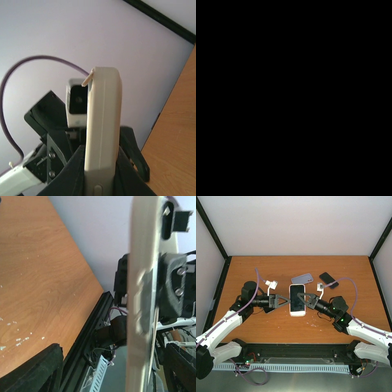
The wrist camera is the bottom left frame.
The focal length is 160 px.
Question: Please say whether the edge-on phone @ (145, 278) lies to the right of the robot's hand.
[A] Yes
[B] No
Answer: [A]

